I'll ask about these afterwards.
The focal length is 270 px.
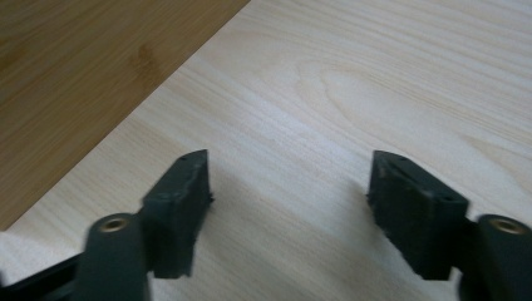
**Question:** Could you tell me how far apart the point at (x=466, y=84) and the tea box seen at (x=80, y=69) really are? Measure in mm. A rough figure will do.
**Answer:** 168

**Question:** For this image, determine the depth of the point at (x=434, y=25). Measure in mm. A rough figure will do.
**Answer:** 151

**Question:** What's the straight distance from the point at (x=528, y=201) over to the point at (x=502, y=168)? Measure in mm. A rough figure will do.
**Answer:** 15

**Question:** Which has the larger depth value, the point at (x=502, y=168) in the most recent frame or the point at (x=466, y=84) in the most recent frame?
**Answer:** point at (x=466, y=84) in the most recent frame

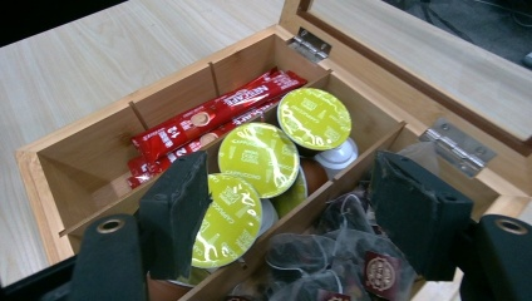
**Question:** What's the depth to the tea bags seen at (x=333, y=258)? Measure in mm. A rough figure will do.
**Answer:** 158

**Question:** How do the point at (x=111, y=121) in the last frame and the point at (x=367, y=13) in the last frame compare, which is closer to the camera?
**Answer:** point at (x=111, y=121) in the last frame

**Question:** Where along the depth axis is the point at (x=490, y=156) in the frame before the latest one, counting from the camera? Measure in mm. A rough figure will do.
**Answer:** 115

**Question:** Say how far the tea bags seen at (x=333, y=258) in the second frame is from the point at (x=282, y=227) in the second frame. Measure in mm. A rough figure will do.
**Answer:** 35

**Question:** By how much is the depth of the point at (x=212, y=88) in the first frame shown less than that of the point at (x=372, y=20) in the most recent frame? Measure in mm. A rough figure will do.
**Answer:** 252

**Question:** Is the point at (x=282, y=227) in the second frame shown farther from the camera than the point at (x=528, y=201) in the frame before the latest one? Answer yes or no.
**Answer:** Yes.

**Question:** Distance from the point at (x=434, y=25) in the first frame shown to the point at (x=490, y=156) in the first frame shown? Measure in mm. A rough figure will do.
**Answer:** 81

